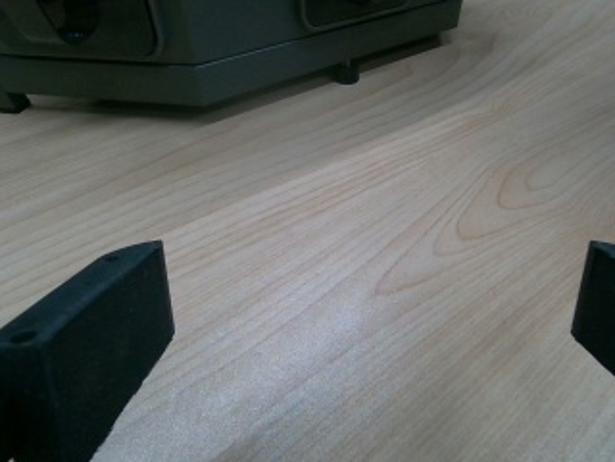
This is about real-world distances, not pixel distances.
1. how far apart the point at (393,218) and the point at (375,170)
2.7 centimeters
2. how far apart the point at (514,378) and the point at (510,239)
5.1 centimeters
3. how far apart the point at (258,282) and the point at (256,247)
1.3 centimeters
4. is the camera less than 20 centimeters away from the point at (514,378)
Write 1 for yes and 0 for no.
1
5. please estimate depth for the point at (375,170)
16.1 centimeters
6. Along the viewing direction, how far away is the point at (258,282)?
12.5 centimeters
